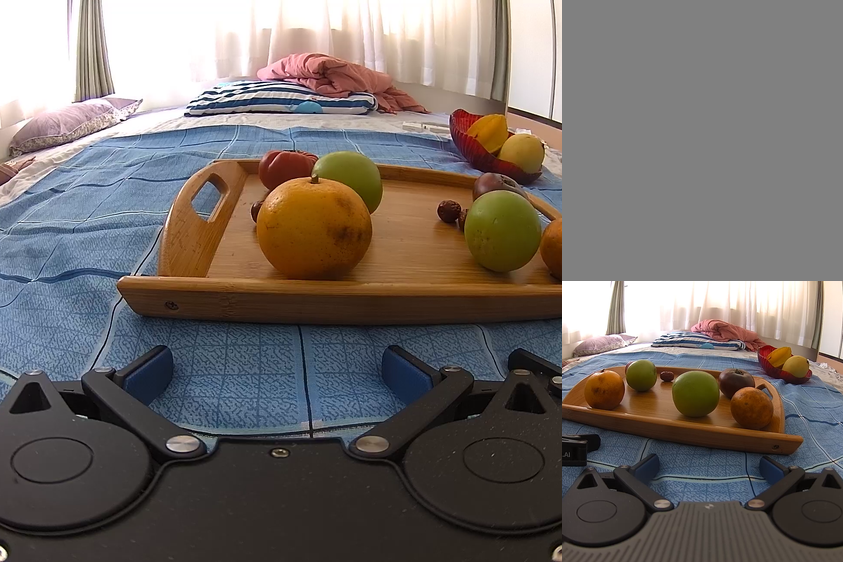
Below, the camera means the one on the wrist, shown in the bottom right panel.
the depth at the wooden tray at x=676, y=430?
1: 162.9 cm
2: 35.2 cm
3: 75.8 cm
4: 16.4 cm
4: 16.4 cm
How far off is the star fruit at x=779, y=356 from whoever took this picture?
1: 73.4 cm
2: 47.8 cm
2: 47.8 cm
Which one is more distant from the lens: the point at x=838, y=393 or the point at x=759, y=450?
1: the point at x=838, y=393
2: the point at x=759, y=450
1: the point at x=838, y=393
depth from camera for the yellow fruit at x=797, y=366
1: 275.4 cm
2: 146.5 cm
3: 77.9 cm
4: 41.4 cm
4: 41.4 cm
